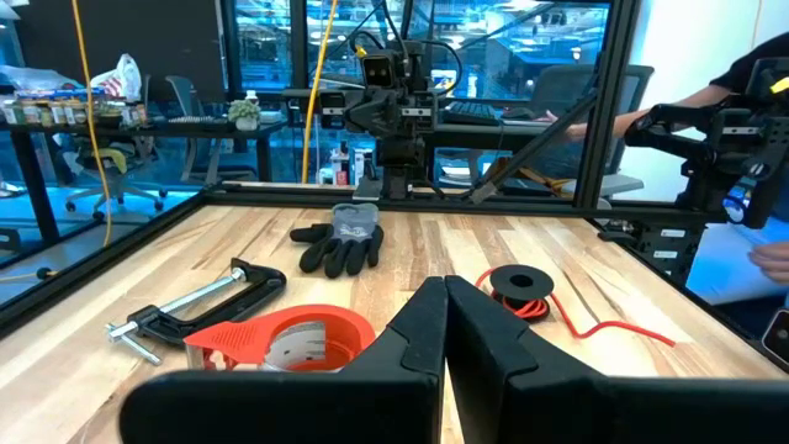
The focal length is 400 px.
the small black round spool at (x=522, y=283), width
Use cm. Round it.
6 cm.
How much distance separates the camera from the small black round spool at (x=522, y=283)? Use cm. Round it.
45 cm.
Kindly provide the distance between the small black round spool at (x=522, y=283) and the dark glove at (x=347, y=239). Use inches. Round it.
10 in.
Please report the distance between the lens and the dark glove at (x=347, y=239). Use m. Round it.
0.58 m.
